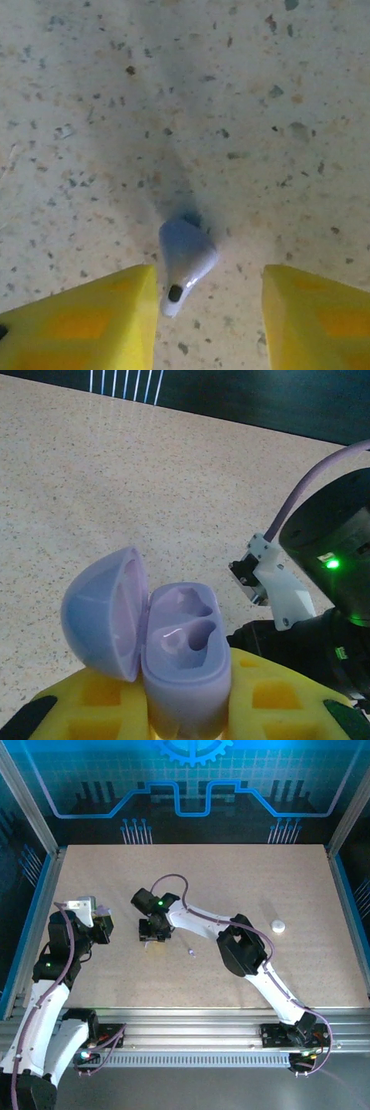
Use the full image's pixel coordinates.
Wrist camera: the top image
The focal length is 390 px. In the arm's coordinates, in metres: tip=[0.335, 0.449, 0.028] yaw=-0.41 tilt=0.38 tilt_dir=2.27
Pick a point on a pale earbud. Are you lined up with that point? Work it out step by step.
Pale earbud: at (185, 257)
Where the gripper would land: (215, 272)
Gap right in the image ≈ -0.006 m
Gap up in the image ≈ 0.005 m
Image right, in the arm's axes = (cos(yaw), sin(yaw)) = (cos(-0.41), sin(-0.41)) = (0.917, -0.399)
Image up, in the arm's axes = (-sin(yaw), cos(yaw)) = (0.399, 0.917)
Move = gap right × image right + gap up × image up = -0.006 × (0.917, -0.399) + 0.005 × (0.399, 0.917) = (-0.004, 0.007) m
Target = tip + move = (0.335, 0.449) + (-0.004, 0.007) = (0.331, 0.456) m
Length of the move = √((-0.004)² + 0.007²) = 0.008 m
Lined up (within 0.02 m)? 0.008 < 0.02, so yes
